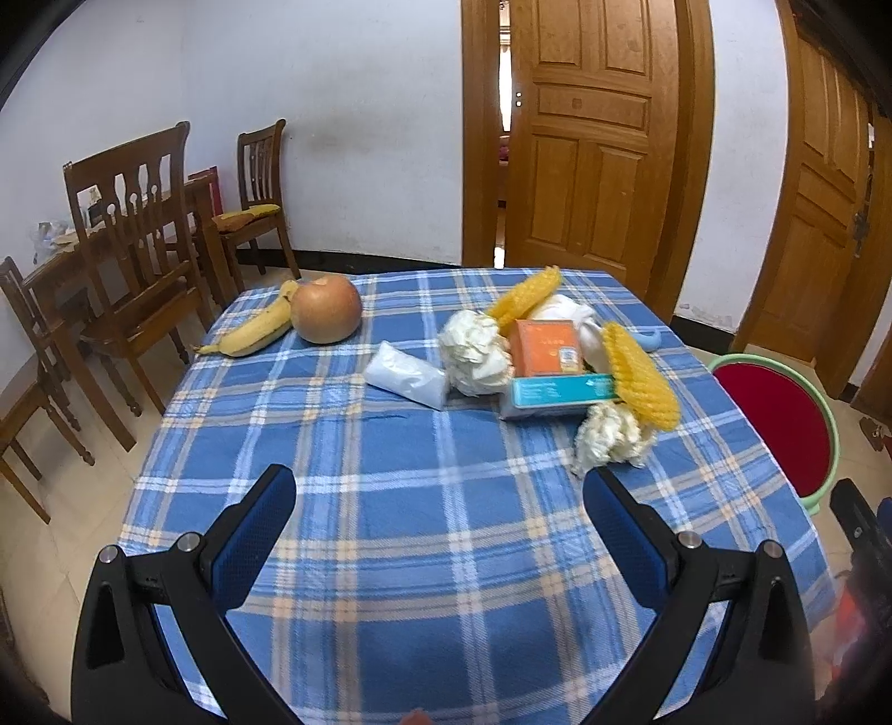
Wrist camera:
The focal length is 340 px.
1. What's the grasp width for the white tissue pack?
Around 1.3 inches
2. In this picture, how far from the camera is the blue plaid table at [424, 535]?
Around 7.3 inches
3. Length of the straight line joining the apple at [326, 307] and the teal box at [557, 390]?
Around 8.3 inches
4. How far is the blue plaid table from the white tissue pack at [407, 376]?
Around 4.7 inches
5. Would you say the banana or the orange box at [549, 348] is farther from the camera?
The banana
